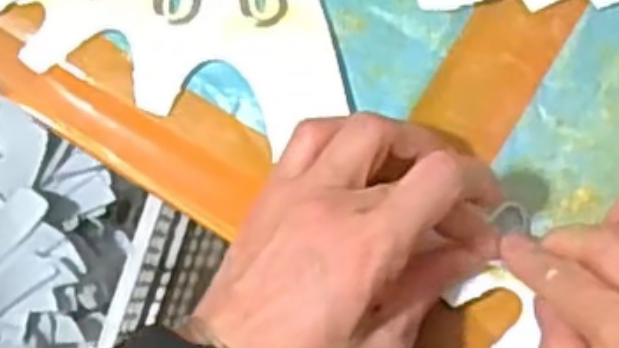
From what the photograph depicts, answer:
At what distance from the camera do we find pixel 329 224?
1.269 ft

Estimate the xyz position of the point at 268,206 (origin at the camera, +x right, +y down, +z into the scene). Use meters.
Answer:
(-0.016, 0.013, 0.413)

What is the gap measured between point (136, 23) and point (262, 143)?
77mm

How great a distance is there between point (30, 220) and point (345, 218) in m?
0.663

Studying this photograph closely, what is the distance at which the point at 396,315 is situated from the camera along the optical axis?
403mm

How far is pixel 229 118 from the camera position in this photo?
1.517ft

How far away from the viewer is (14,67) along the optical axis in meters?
0.465

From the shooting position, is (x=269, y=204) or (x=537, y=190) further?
(x=537, y=190)

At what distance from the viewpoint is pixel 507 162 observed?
1.495ft

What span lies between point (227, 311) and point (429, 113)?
132 millimetres

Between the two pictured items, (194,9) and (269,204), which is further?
(194,9)

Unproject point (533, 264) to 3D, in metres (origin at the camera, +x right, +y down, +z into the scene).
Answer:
(0.089, 0.036, 0.419)

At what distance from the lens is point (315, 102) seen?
0.458 m

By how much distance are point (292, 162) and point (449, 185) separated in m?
0.069

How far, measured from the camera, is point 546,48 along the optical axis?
0.460 metres

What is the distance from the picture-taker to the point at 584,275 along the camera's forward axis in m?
0.394

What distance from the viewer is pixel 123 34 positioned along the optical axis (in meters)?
0.463

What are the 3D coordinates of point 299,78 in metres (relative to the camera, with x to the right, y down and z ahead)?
(-0.004, -0.042, 0.459)

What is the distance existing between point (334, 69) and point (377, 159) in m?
0.064

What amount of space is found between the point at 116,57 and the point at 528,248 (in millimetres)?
195
